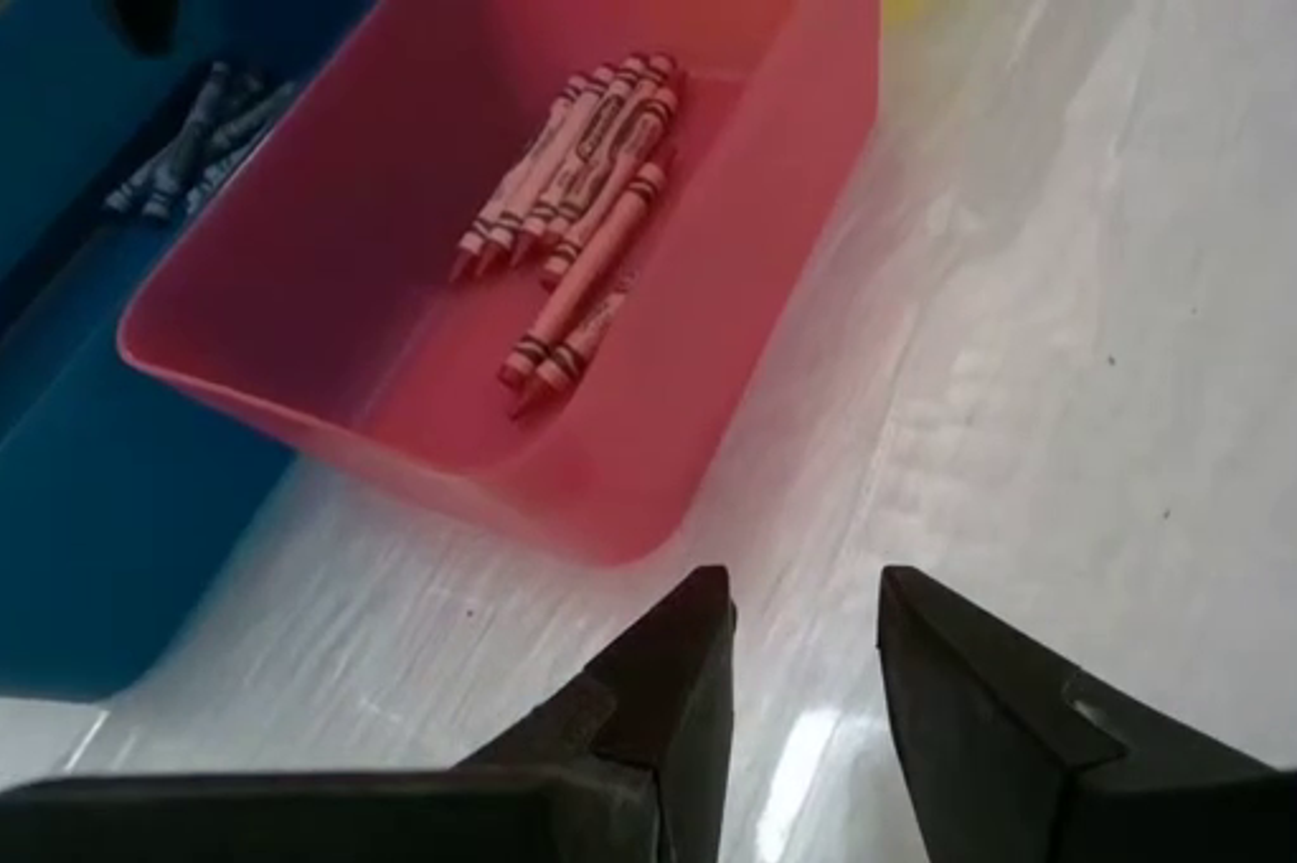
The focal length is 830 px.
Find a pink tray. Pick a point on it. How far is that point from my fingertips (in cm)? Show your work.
Where the fingertips would meet: pixel (803, 611), depth ≈ 11.0 cm
Pink tray: pixel (671, 382), depth ≈ 16.8 cm
Ahead = object depth - fingertip depth = 16.8 - 11.0 = 5.8 cm
Right of the fingertips ≈ -2.2 cm
Down from the fingertips ≈ -3.6 cm
Distance = sqrt(ahead^2 + right^2 + down^2) = sqrt(5.8^2 + (-2.2)^2 + (-3.6)^2) = 7.2 cm
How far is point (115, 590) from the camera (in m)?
0.198
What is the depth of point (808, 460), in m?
0.198
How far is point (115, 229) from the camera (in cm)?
33.4
